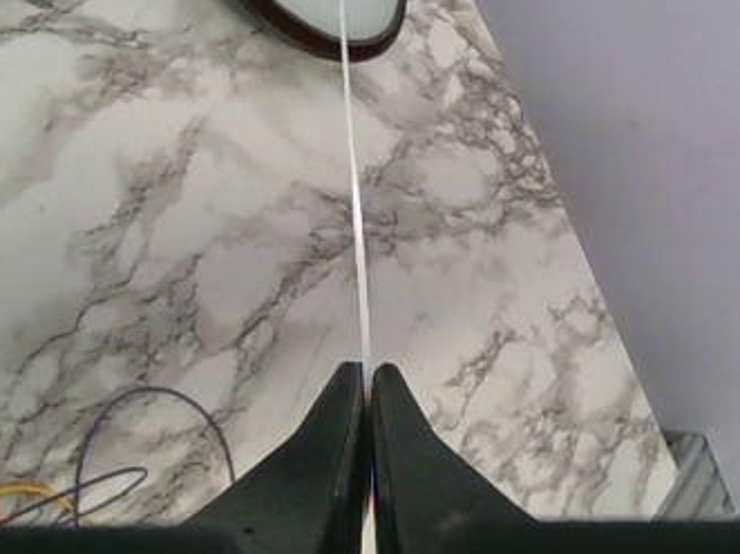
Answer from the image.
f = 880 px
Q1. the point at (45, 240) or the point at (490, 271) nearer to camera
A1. the point at (45, 240)

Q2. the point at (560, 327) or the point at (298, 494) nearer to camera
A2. the point at (298, 494)

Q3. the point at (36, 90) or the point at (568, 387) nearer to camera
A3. the point at (36, 90)

